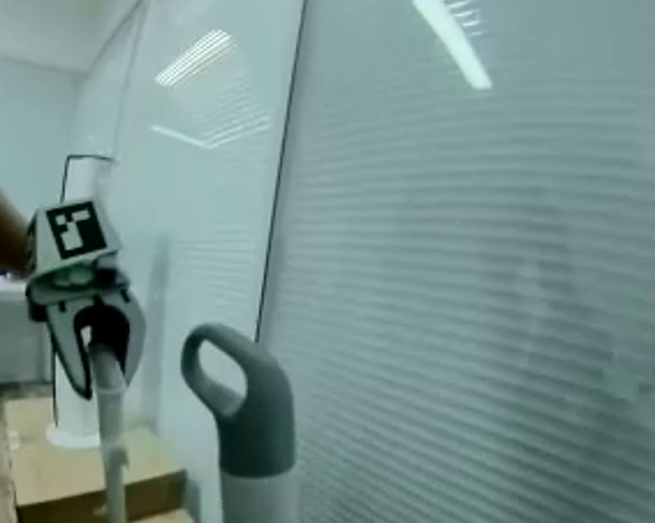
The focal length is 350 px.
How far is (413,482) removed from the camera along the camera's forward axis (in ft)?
1.47

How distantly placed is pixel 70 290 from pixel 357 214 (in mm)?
429

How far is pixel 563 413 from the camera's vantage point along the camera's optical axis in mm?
354

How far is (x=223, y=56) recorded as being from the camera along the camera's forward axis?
91.7 cm

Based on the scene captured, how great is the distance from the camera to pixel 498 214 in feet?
1.47

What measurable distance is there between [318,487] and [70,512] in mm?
610

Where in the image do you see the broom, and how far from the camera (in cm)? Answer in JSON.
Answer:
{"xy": [251, 470], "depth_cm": 8.1}

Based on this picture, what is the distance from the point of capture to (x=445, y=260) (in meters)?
0.48

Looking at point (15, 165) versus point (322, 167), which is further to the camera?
point (15, 165)

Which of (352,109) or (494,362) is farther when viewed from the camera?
(352,109)

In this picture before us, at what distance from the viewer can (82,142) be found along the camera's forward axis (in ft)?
6.11

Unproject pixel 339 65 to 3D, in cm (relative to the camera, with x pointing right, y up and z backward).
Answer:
(2.7, 36.4, -65.3)

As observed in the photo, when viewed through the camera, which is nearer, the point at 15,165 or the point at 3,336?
the point at 3,336

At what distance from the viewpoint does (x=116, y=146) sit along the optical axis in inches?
54.92

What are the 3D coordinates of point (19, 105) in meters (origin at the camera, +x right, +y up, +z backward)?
(-1.978, 1.217, -1.882)

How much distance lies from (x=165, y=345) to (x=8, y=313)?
1.72 m

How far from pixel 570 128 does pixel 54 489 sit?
1156mm

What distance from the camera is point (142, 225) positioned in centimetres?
111.6
